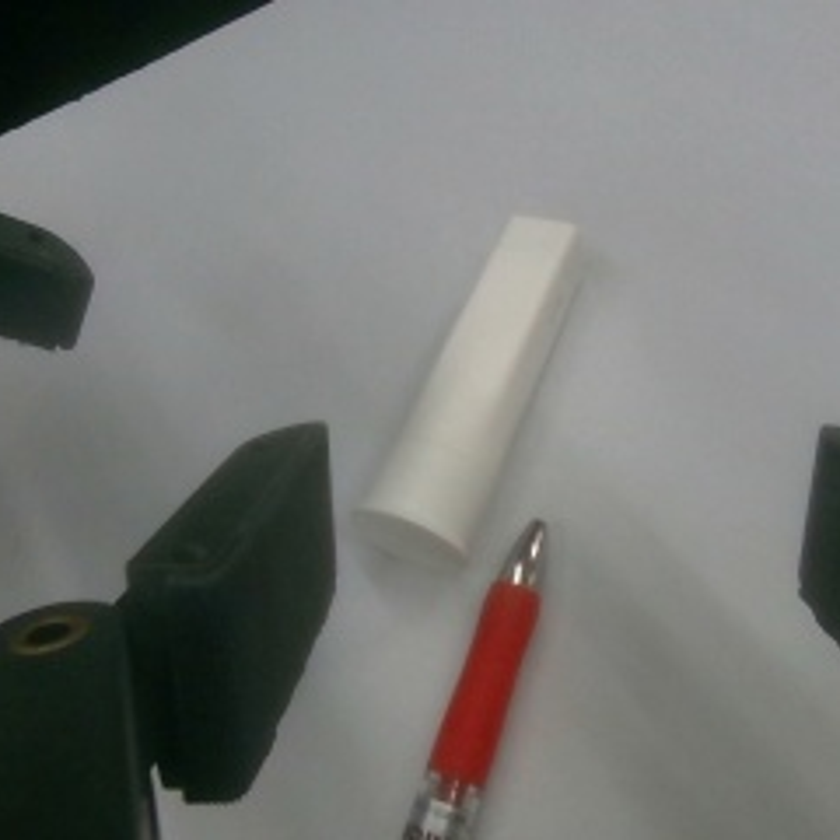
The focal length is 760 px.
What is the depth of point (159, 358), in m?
0.214
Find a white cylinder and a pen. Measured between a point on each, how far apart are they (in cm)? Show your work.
White cylinder: pixel (421, 516), depth ≈ 15.2 cm
Pen: pixel (446, 806), depth ≈ 13.6 cm
Offset across the image ≈ 5.1 cm
Depth offset = 15.2 − 13.6 = 1.6 cm
Distance = √(offset across the image² + depth offset²) = √(5.1² + 1.6²) = 5.3 cm
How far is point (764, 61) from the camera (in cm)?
24.0
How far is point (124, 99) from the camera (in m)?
0.282
